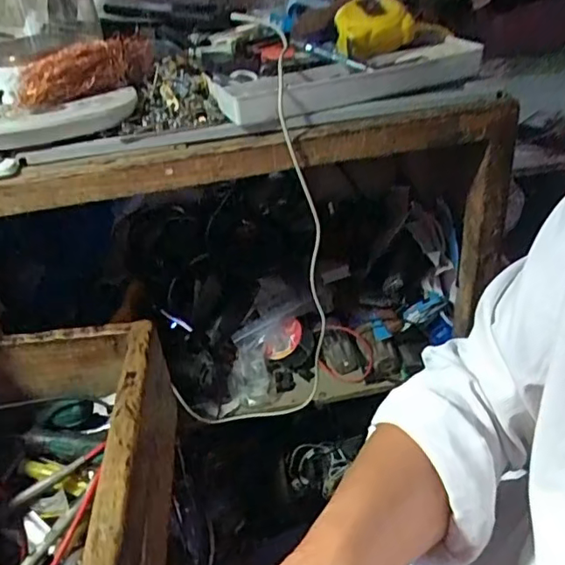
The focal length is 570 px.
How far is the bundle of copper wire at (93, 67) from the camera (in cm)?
56.0
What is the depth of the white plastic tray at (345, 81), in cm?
56.0
